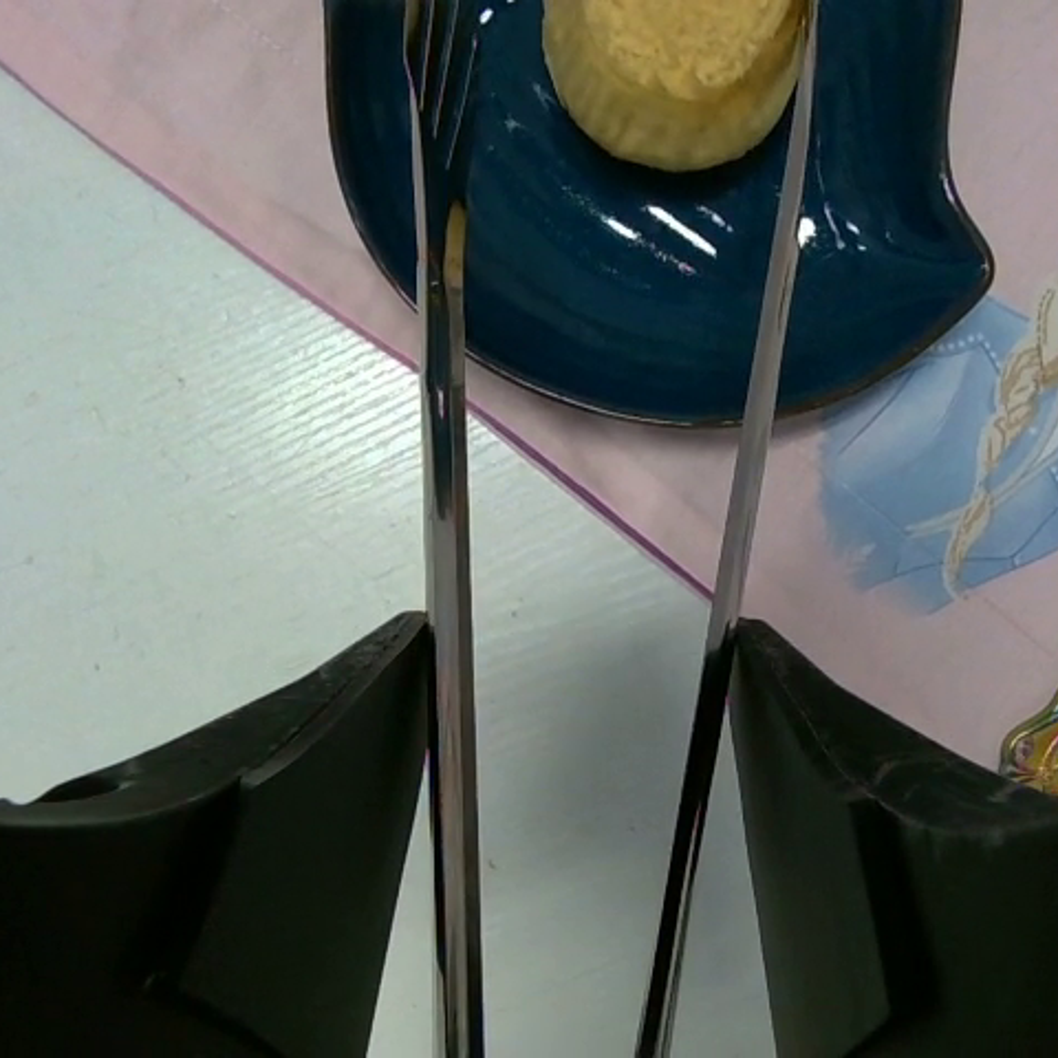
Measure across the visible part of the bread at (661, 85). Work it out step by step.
Physical size ≈ 5.5 cm
Edge pixels: (554, 85), (794, 85)
Size in pixels = 794 - 554 = 240 px
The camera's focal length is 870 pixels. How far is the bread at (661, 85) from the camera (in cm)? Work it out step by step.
Distance from the camera = focal length * physical size / size in pixels = 870 * 5.5 / 240 = 19.9 cm
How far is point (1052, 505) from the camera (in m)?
0.237
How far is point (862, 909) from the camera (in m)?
0.069
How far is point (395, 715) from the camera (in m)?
0.124
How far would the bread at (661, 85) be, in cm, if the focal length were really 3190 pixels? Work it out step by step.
Distance from the camera = focal length * physical size / size in pixels = 3190 * 5.5 / 240 = 73.1 cm
